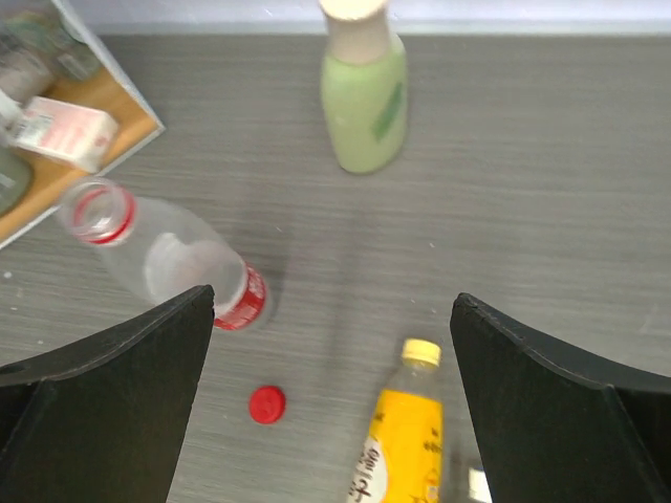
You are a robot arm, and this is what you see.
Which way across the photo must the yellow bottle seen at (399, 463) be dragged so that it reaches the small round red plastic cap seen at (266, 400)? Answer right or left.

Left

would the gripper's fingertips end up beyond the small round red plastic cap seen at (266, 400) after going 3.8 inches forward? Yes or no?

Yes

